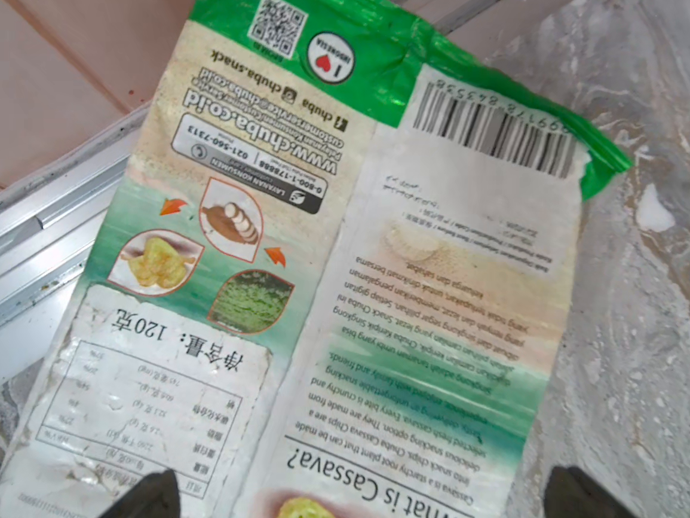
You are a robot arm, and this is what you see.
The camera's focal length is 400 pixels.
Suppose you drive the end effector forward by 6 cm. Would you still come up short of the white-green Chuba bag at pixel (356, 262)?
yes
how far sideways is the white-green Chuba bag at pixel (356, 262) from the tool tip
left 0.2 cm
Along the gripper's own up/down axis, how far is the white-green Chuba bag at pixel (356, 262) from the gripper's pointing line?
up 1.1 cm
